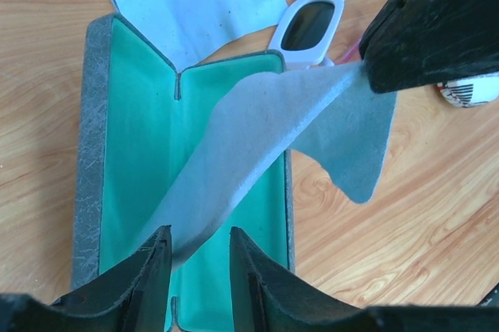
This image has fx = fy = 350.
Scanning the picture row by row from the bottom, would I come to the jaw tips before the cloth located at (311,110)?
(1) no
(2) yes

2

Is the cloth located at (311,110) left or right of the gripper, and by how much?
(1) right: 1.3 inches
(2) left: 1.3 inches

1

